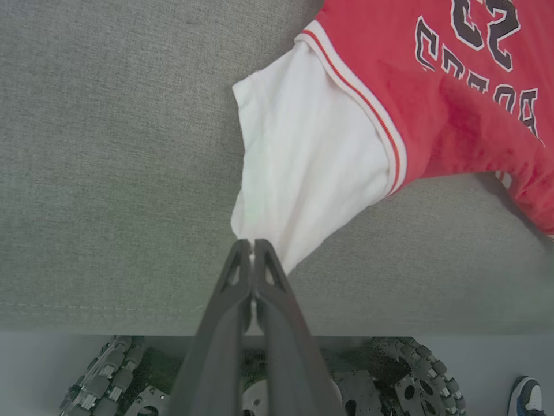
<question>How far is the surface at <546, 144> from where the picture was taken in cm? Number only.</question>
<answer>26.7</answer>
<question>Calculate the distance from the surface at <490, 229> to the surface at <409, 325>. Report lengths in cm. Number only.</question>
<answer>11.7</answer>
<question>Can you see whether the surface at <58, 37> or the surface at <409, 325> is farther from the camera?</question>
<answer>surface at <409, 325></answer>
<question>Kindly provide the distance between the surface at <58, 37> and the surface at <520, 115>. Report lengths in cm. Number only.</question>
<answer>35.5</answer>
